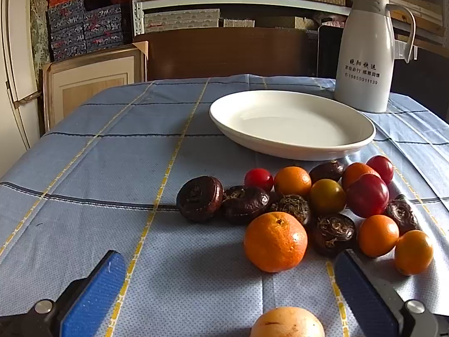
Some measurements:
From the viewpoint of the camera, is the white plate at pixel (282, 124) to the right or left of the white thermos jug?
left

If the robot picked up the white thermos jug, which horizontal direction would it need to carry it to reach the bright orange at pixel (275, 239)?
left

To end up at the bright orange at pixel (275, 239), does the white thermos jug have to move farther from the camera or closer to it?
closer

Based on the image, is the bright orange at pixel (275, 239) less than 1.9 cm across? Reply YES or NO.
NO

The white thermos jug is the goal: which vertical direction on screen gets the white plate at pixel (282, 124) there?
up

